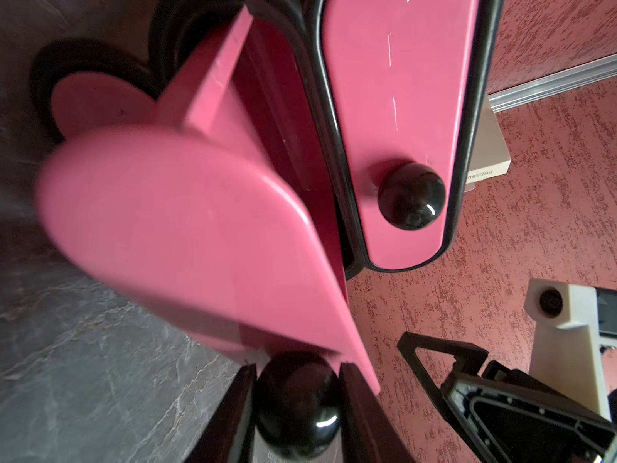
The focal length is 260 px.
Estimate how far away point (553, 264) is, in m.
0.589
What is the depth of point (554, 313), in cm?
18.9
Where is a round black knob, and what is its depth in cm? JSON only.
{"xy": [413, 188], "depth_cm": 11.8}
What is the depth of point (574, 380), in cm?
17.6
